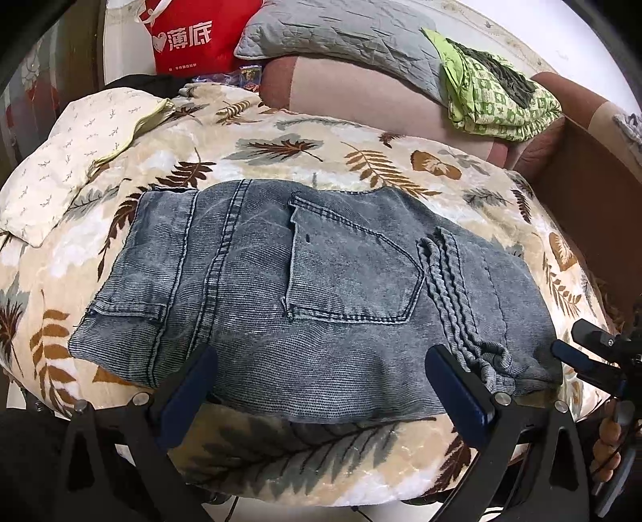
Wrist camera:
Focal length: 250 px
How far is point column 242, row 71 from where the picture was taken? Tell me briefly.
It's about 46.6 centimeters away.
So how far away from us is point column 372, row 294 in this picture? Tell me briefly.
18.2 centimeters.
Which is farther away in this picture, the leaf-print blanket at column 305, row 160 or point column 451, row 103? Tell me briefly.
Farther: point column 451, row 103
